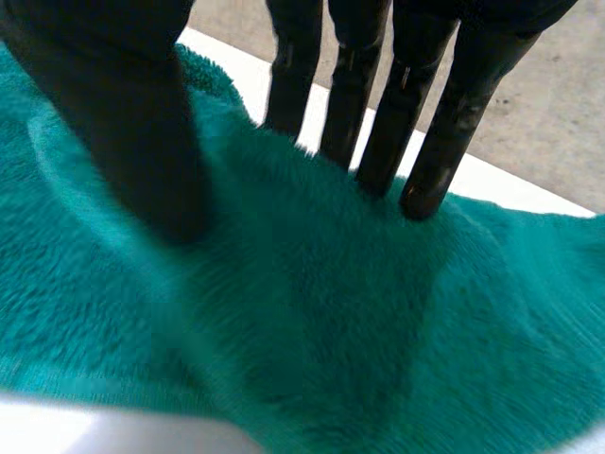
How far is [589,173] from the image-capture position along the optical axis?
45.1cm

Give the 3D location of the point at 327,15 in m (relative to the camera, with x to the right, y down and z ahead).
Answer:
(0.042, -0.312, 0.555)

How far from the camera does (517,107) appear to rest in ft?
1.54

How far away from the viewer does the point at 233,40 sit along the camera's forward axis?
25.72 inches

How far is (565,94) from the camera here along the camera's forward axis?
44.0 centimetres

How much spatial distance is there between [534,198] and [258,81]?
0.40m

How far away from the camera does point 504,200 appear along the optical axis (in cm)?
40.6

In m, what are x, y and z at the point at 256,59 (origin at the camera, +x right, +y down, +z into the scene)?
(-0.072, -0.277, 0.625)

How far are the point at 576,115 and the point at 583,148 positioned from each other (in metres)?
0.04

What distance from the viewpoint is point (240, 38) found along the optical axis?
64.4 centimetres

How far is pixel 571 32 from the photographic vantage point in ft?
1.38

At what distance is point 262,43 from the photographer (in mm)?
625

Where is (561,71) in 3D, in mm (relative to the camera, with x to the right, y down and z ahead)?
(310, -180, 435)

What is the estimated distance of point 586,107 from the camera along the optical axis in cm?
43.4

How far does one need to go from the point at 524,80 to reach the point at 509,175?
11.7 cm
